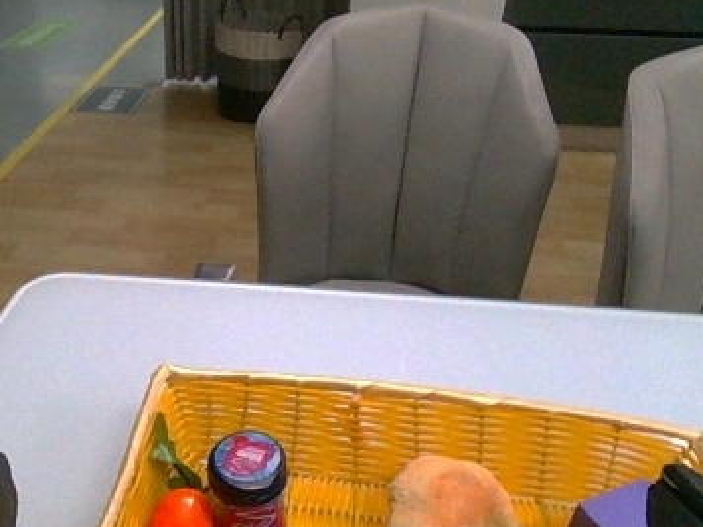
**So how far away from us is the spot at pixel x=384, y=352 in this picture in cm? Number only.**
73.2

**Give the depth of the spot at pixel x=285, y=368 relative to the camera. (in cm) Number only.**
69.7

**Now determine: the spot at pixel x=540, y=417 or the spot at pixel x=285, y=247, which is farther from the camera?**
spot at pixel x=285, y=247

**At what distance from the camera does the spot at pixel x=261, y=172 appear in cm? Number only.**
113.7

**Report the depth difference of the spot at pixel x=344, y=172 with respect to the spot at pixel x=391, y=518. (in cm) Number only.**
69.1

